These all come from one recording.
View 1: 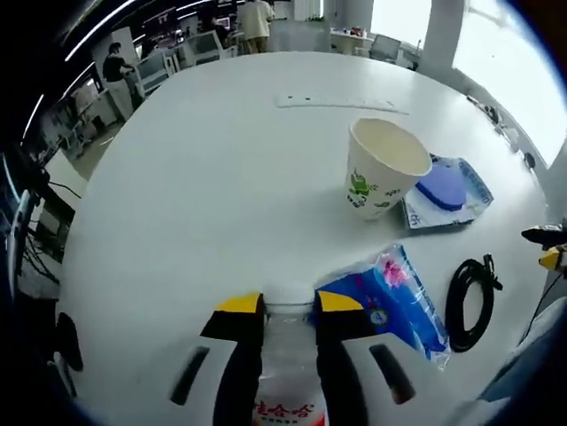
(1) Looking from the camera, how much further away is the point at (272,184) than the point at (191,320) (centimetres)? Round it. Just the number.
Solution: 8
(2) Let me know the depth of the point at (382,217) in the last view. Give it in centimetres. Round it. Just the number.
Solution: 19
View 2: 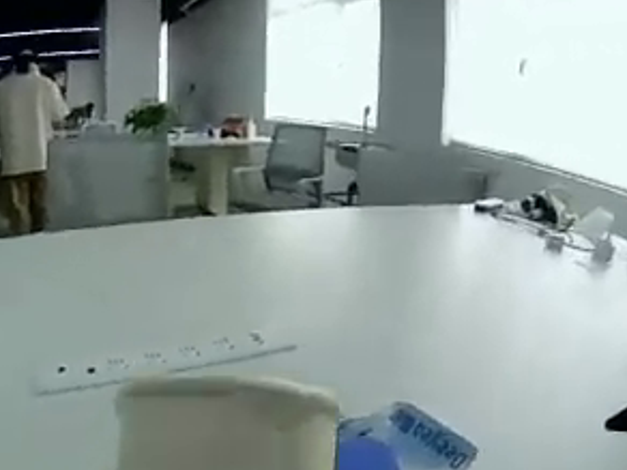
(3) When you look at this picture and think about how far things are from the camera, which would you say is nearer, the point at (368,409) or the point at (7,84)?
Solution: point at (368,409)
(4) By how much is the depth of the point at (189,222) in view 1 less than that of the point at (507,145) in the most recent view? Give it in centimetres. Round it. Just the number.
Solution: 230
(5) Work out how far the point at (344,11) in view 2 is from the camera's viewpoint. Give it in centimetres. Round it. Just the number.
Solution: 351
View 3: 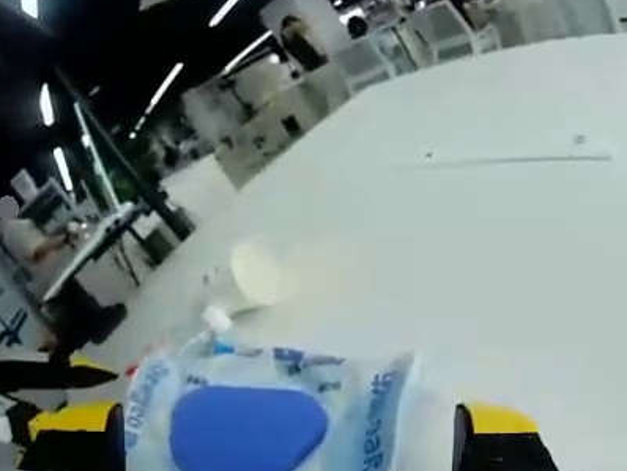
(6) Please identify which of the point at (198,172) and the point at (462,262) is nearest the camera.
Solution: point at (462,262)
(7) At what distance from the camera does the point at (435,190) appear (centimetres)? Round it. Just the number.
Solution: 35
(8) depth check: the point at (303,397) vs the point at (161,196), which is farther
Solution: point at (161,196)
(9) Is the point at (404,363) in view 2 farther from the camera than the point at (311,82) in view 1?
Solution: yes
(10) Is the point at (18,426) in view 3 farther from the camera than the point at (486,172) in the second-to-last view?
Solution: no
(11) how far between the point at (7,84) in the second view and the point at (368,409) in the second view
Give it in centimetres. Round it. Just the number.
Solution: 266
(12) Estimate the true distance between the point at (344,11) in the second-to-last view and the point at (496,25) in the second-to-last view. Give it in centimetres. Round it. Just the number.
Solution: 151
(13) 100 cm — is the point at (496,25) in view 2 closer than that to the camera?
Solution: no
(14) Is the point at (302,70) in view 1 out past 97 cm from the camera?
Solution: no
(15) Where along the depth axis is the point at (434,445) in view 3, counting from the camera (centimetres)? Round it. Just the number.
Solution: 14
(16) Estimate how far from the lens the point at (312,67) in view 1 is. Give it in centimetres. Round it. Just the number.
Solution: 48
